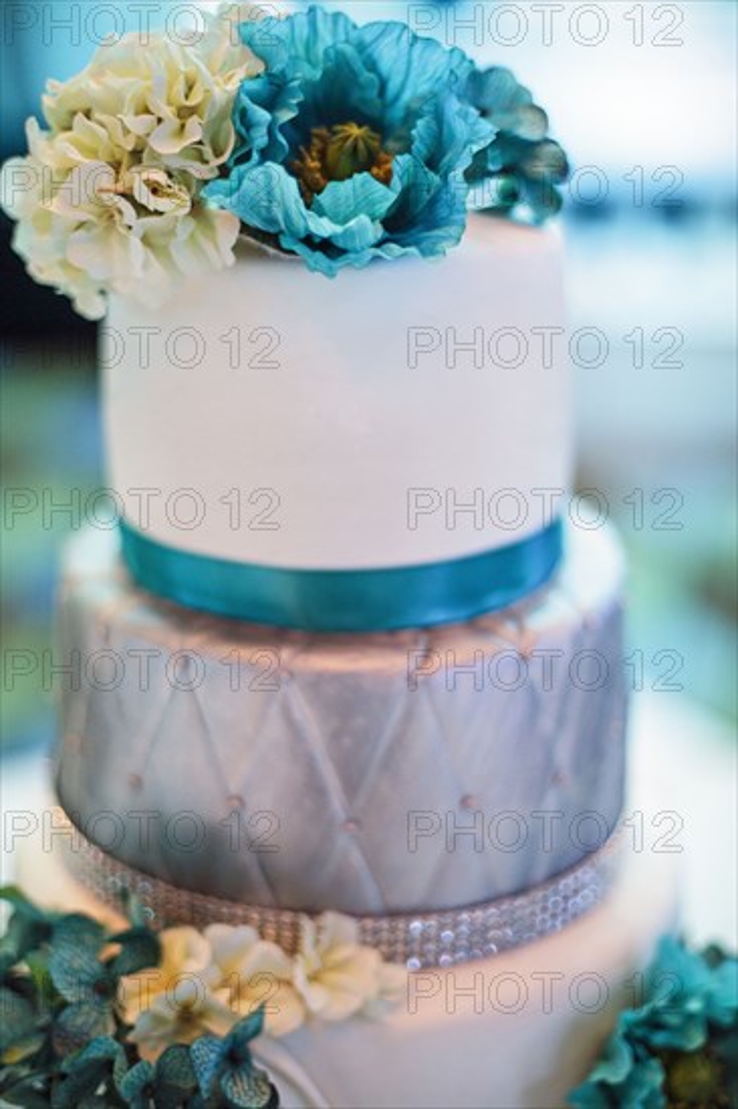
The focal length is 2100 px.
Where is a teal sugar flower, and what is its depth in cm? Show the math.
Pixel: (351, 142)
Edge pixels: (240, 85), (466, 200)
Size in pixels = √((466 - 240)² + (200 - 85)²) = 254 px
Actual size ≈ 8.4 cm
Distance from the camera = focal length · actual size / size in pixels = 2100 · 8.4 / 254 = 69.4 cm
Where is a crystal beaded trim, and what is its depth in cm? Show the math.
Pixel: (374, 932)
Edge pixels: (67, 868), (595, 904)
Size in pixels = √((595 - 67)² + (904 - 868)²) = 529 px
Actual size ≈ 19.2 cm
Distance from the camera = focal length · actual size / size in pixels = 2100 · 19.2 / 529 = 76.2 cm
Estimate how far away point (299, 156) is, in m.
0.71
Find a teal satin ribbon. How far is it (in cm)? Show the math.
Pixel: (347, 585)
Edge pixels: (138, 581), (545, 581)
Size in pixels = 545 - 138 = 407 px
Actual size ≈ 14.4 cm
Distance from the camera = focal length · actual size / size in pixels = 2100 · 14.4 / 407 = 74.3 cm
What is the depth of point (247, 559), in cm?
73.1
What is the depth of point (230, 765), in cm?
73.3
